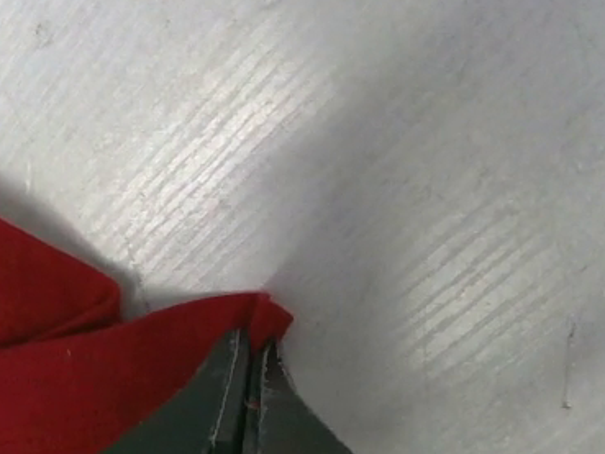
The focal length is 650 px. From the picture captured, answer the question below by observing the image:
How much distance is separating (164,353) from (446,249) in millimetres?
66

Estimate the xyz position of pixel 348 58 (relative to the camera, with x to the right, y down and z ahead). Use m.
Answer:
(0.009, -0.034, 0.133)

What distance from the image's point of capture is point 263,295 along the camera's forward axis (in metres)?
0.144

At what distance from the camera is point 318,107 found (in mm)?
135

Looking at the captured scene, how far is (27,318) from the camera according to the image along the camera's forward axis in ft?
0.461

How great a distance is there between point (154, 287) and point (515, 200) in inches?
3.21

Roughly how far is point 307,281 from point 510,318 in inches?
1.80

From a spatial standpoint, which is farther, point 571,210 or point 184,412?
point 571,210

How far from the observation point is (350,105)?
0.135 metres

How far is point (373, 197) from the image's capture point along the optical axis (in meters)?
0.139

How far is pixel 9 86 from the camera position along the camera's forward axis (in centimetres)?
13.9

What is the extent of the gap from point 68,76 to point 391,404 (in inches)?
4.06

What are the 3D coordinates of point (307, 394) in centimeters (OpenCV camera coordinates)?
(0.1, 4.0, 15.1)

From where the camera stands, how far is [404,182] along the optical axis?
0.138m

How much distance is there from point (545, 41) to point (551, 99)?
0.011 metres

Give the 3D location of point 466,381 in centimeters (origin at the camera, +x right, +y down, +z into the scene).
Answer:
(3.8, 3.5, 14.7)

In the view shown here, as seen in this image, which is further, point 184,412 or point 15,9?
point 15,9

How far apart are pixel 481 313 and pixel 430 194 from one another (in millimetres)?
29

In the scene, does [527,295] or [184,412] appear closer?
[184,412]

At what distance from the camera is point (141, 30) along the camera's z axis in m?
0.134

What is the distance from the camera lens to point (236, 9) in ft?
0.433
